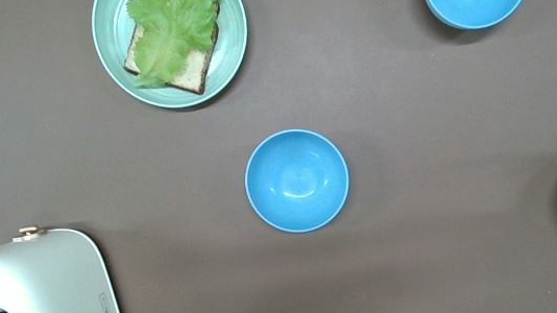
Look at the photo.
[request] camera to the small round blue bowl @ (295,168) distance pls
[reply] 562 mm
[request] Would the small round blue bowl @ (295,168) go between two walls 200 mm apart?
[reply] yes
